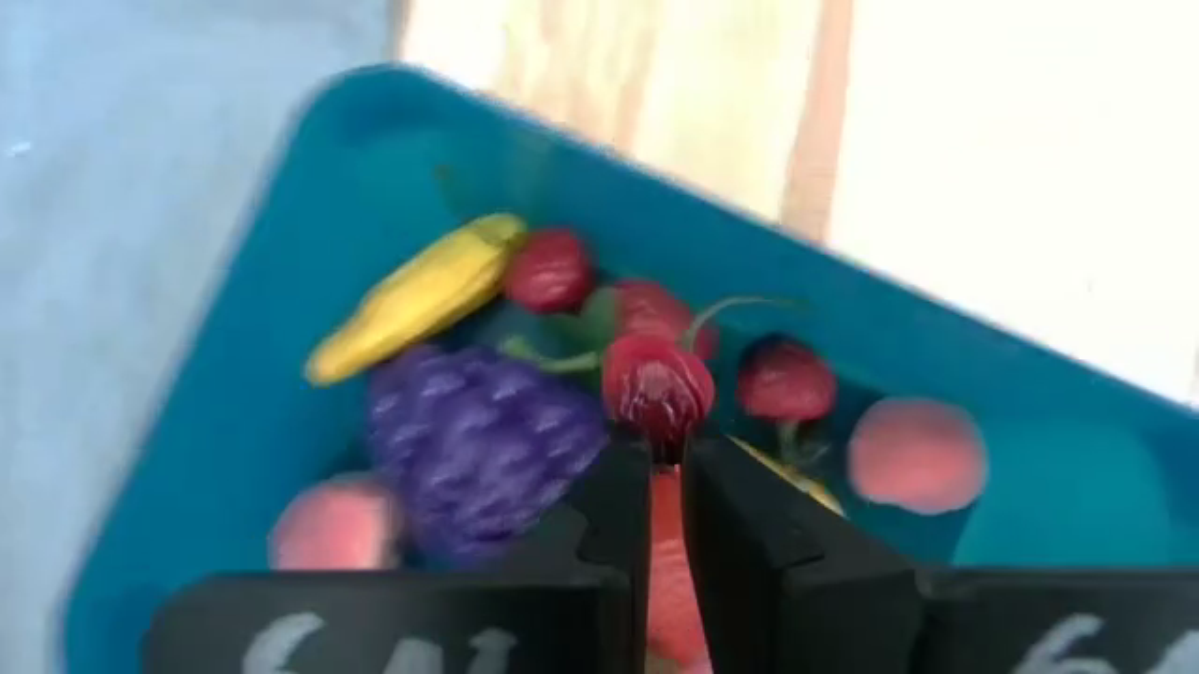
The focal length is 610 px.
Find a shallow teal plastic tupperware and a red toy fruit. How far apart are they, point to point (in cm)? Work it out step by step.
Shallow teal plastic tupperware: at (246, 337), depth ≈ 11.5 cm
Red toy fruit: at (654, 390), depth ≈ 11.2 cm
Gap in the image plane ≈ 7.8 cm
Depth gap = 11.5 - 11.2 = 0.3 cm
Distance = sqrt(gap in the image plane^2 + depth gap^2) = sqrt(7.8^2 + 0.3^2) = 7.8 cm
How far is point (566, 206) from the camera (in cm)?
13.5
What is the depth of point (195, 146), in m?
0.173
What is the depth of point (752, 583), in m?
0.065
